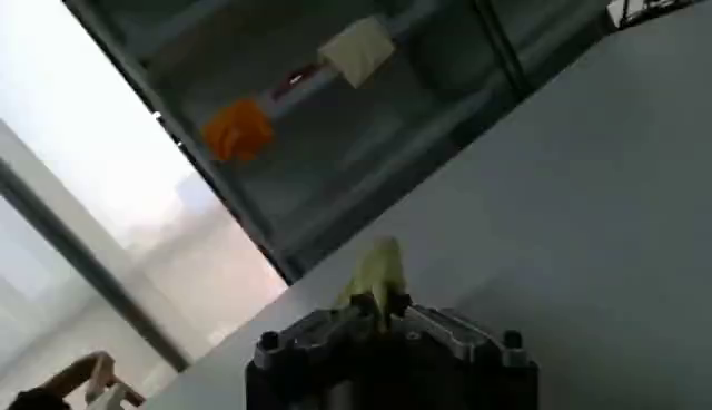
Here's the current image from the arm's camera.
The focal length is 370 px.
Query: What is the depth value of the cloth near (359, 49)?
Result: around 113.7 cm
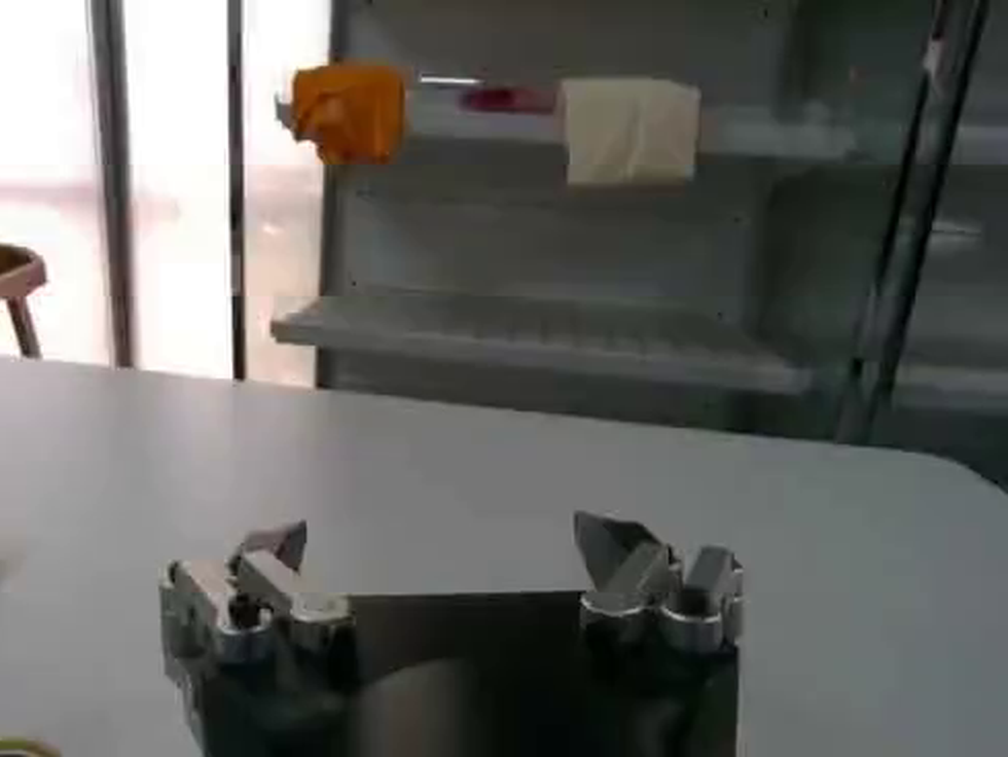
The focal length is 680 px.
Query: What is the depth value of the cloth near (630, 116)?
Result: around 102.4 cm
